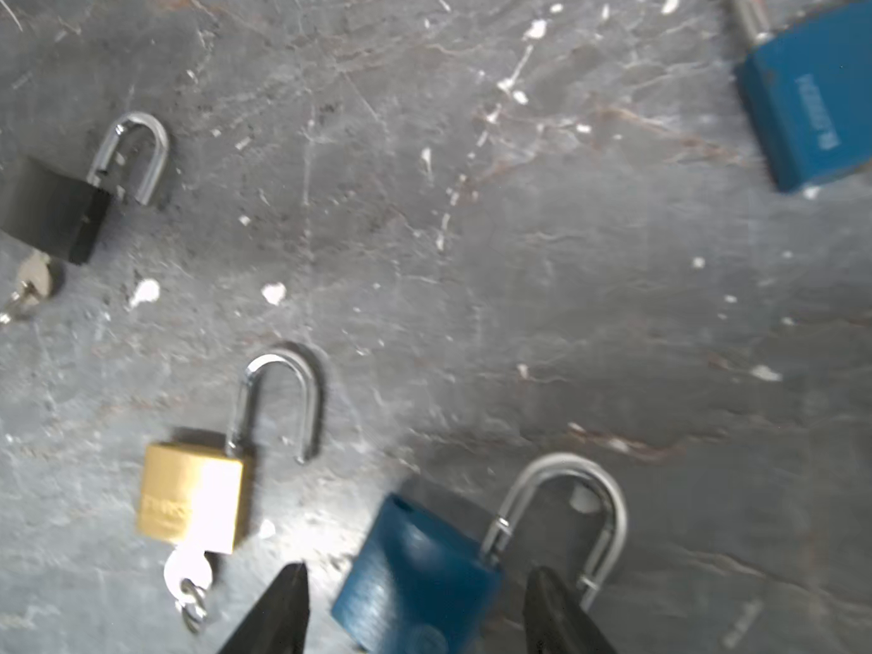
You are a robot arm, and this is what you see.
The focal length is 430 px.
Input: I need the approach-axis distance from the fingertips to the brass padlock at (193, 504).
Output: 37 mm
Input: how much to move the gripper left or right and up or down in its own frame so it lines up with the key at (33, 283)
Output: 143 mm left, 34 mm up
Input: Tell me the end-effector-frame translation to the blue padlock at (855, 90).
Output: 103 mm right, 92 mm up, 49 mm forward
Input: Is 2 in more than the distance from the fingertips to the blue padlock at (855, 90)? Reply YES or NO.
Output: NO
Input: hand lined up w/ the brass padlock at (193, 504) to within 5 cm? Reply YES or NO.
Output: NO
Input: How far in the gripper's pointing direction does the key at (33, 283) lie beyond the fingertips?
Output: 93 mm
